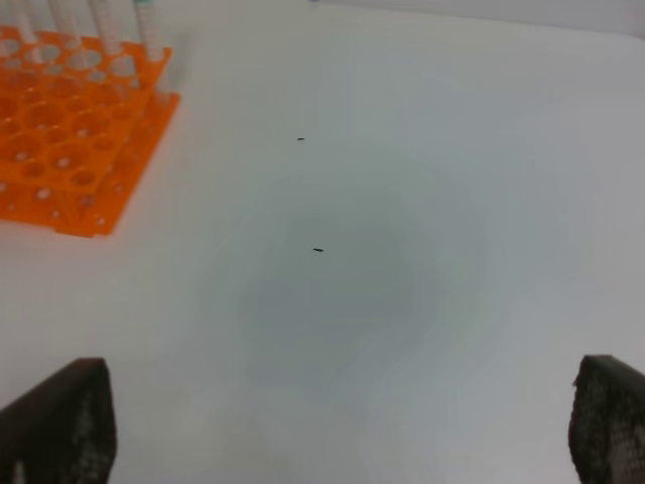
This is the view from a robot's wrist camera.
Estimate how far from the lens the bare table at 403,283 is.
About 458 millimetres.
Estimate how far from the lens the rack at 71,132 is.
About 464 millimetres.
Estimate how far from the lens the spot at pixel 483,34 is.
About 676 millimetres.
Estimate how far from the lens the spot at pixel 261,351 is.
About 417 millimetres.
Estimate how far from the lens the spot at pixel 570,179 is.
About 536 millimetres.
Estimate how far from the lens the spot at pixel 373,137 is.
About 560 millimetres.
